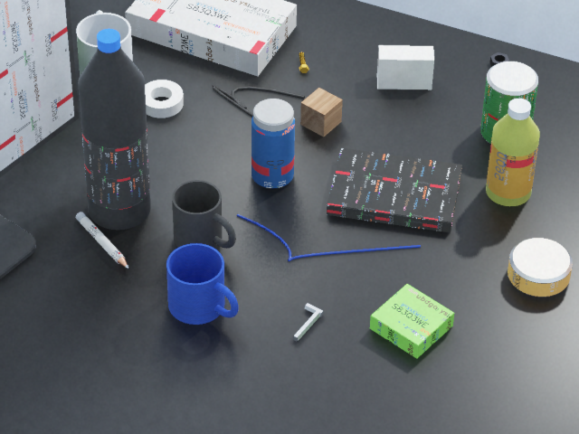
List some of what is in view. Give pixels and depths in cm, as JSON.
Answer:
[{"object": "can", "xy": [539, 267], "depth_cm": 260.8}]

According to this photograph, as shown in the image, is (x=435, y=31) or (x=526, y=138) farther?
(x=435, y=31)

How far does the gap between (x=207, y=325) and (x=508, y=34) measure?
943mm

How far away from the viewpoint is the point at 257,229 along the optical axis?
8.859ft

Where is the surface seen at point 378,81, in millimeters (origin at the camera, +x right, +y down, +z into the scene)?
(133, -202, 2905)

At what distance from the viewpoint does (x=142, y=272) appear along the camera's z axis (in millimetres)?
2638

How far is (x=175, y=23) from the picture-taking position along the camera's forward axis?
2.95 metres

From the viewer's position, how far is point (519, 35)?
3.24m

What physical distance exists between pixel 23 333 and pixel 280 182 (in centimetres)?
43.7

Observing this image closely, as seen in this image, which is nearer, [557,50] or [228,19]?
[228,19]

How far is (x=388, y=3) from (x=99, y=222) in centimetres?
84.1

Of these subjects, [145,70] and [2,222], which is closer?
[2,222]

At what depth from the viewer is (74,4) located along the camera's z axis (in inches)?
120.01

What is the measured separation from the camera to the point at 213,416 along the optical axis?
2.46 metres

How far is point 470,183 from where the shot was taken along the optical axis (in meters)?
2.77

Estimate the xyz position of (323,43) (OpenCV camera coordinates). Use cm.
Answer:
(5.2, -26.7, 298.9)

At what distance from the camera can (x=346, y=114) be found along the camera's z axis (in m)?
2.87

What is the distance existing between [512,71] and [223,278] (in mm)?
546
